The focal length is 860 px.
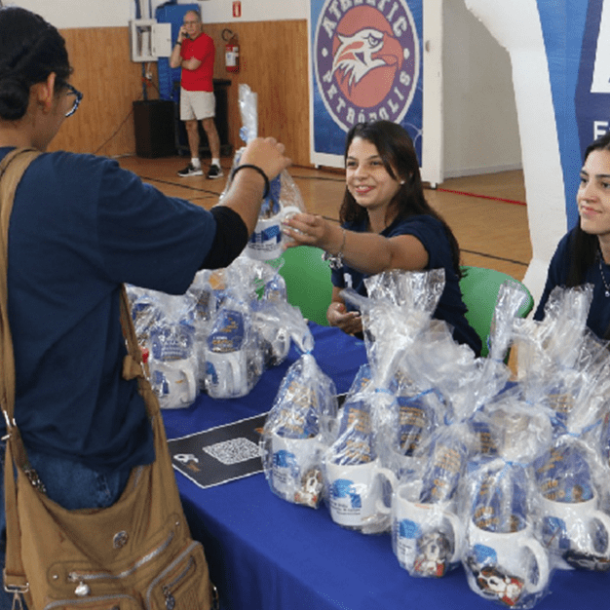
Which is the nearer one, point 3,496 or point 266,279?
point 3,496

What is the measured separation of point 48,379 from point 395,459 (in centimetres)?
56

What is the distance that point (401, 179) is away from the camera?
2.57 metres

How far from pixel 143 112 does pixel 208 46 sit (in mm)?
1817

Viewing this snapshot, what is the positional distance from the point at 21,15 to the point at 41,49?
0.06 metres

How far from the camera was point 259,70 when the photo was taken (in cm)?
1030

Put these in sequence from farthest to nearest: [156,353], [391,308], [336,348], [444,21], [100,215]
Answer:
[444,21] > [336,348] > [156,353] > [391,308] > [100,215]

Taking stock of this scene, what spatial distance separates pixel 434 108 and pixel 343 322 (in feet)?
18.9

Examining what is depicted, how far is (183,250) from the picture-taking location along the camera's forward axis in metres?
1.31

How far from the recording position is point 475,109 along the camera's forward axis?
839 centimetres

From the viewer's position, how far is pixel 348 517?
139cm

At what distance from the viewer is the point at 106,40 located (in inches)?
433

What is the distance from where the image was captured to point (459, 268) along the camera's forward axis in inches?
102

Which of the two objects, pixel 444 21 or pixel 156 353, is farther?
pixel 444 21

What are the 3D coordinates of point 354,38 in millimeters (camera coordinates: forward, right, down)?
(8516, 490, -2639)

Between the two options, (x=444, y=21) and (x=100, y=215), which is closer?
(x=100, y=215)

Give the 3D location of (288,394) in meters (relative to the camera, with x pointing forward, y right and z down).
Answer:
(1.59, -0.03, 0.17)

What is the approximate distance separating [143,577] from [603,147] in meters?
1.67

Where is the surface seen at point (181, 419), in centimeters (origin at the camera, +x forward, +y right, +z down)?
(191, -27, 25)

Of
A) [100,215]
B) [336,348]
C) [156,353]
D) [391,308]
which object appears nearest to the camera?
[100,215]

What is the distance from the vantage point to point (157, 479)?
1.42 metres

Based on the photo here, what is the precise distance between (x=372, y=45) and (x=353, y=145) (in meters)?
6.09

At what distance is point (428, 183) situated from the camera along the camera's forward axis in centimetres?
819
